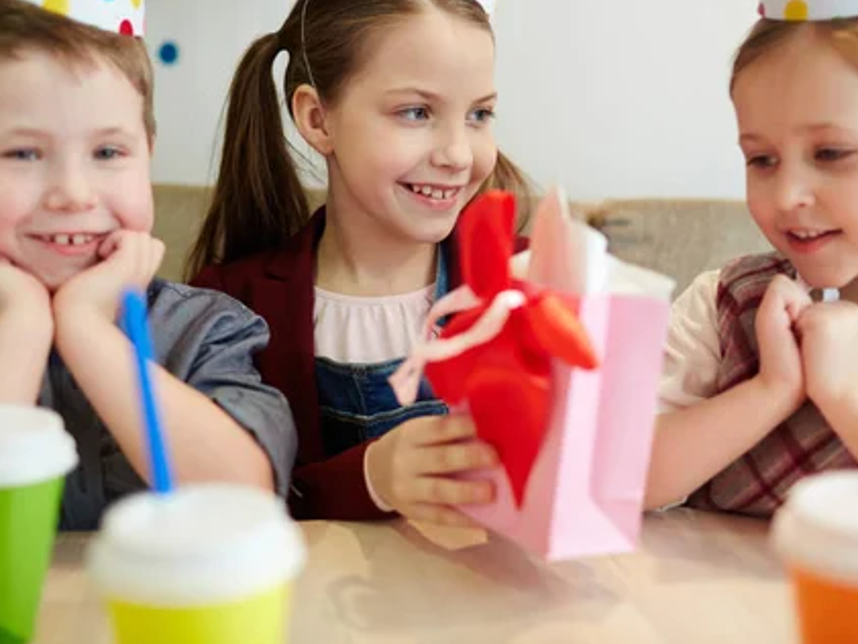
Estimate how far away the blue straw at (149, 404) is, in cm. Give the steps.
Edge pixels: (130, 289), (161, 493)
Actual size ≈ 11.2 cm
Size in the image = √((161 − 130)² + (493 − 289)²) = 206 px
Focal length ≈ 1200 px
Depth = focal length × actual size / size in the image = 1200 × 11.2 / 206 = 65.2 cm
